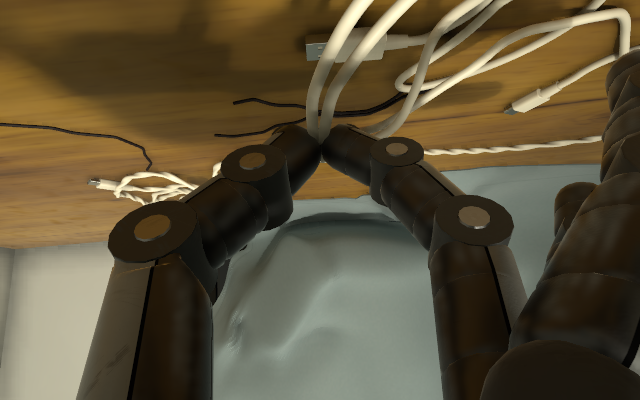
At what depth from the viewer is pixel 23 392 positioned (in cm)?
52.1

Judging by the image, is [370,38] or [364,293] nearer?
[370,38]

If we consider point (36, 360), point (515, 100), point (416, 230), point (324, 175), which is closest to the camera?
point (416, 230)

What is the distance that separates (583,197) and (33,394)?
2.189 feet

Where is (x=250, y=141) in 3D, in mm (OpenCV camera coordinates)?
(-47, -40, 262)

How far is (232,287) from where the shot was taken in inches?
20.04

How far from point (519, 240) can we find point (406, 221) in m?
0.46

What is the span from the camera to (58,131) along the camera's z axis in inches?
8.94

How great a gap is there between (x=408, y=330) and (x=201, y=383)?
37.2 centimetres

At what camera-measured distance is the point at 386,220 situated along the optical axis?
0.49 metres

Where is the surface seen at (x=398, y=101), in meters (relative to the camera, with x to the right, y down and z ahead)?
(0.045, -0.057, 0.223)

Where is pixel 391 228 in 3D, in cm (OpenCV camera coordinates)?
(8.9, 3.5, 47.9)

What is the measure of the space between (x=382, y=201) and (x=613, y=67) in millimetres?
73

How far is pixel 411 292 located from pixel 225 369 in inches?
9.35

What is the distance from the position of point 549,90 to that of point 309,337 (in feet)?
1.08

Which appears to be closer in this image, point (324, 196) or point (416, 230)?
point (416, 230)

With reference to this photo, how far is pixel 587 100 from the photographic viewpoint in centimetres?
24.1

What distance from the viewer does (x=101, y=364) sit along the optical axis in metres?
0.07

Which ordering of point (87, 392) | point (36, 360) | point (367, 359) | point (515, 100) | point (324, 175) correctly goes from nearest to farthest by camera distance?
point (87, 392)
point (515, 100)
point (324, 175)
point (367, 359)
point (36, 360)

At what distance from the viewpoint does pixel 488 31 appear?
0.17 metres

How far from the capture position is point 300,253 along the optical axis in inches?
16.93

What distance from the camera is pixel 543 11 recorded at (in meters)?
0.16

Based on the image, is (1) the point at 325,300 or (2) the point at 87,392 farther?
(1) the point at 325,300
